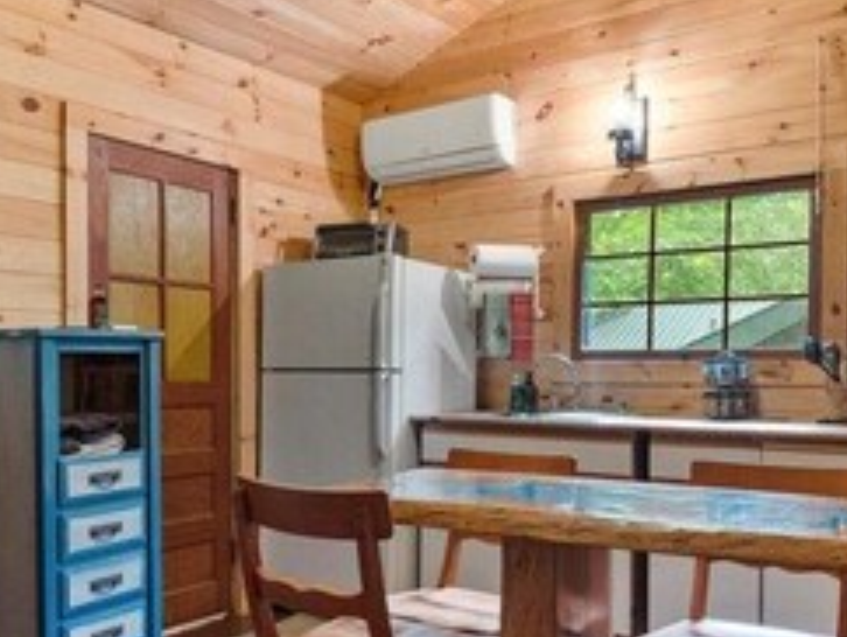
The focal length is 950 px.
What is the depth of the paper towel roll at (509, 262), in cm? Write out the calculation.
Opposite edges: (468, 261), (540, 263)
Physical size ~ 32.8 cm
Size in pixels = sqrt((540 - 468)**2 + (263 - 261)**2) = 72 px
Distance from the camera = focal length * physical size / size in pixels = 950 * 32.8 / 72 = 432.8 cm
